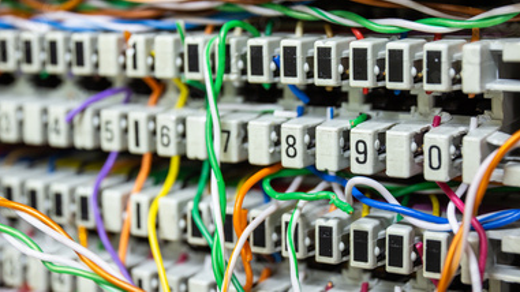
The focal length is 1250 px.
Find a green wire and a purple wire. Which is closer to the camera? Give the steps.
Green wire: at (302, 194), depth ≈ 18.5 cm
Purple wire: at (103, 176), depth ≈ 20.8 cm
Comparison: 18.5 < 20.8
Closer: green wire
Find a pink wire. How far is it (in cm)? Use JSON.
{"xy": [475, 227], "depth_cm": 17.3}
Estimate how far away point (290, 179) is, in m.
0.202
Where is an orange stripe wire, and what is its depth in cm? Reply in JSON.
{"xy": [41, 219], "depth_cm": 19.5}
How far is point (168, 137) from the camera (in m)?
0.198
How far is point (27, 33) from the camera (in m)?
0.212
